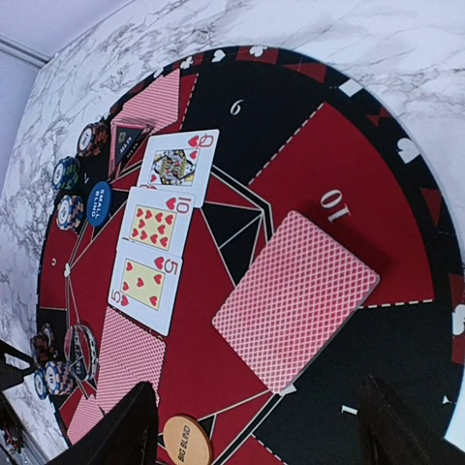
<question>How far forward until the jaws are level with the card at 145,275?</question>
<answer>163 mm</answer>
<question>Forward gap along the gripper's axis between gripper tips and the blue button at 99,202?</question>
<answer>241 mm</answer>
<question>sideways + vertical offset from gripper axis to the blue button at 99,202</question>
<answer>162 mm left, then 27 mm down</answer>
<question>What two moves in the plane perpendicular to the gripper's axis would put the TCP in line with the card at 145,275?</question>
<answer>92 mm left, then 63 mm down</answer>
